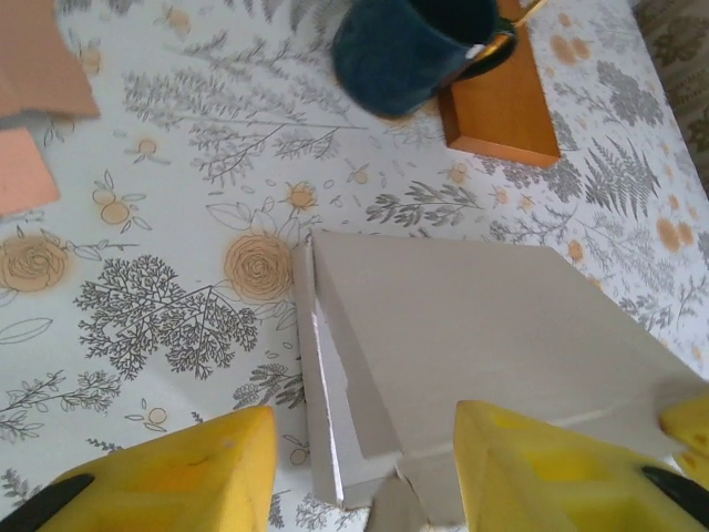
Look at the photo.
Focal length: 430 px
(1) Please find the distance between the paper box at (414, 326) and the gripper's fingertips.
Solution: 106 mm
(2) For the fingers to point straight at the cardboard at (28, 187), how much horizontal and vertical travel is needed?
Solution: Left: 156 mm, up: 18 mm
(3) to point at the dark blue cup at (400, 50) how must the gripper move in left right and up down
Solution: Right: 23 mm, up: 76 mm
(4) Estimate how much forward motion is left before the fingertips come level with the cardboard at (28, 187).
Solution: 125 mm
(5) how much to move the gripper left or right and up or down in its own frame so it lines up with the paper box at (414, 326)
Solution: Right: 24 mm, down: 39 mm
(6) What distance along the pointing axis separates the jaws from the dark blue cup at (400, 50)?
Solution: 224 mm
